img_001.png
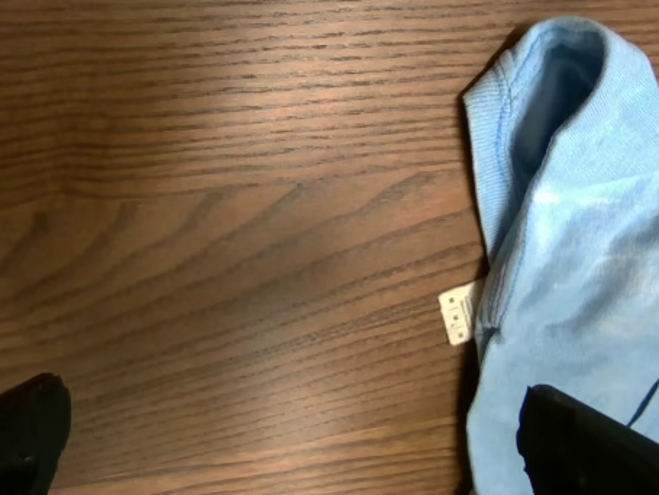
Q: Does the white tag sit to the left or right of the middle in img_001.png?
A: Right
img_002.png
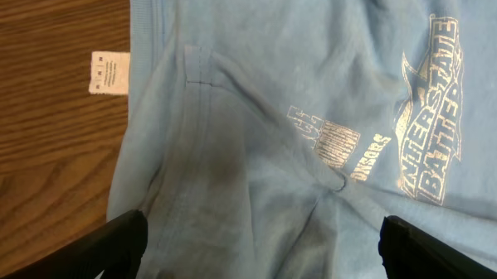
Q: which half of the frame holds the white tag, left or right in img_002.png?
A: Left
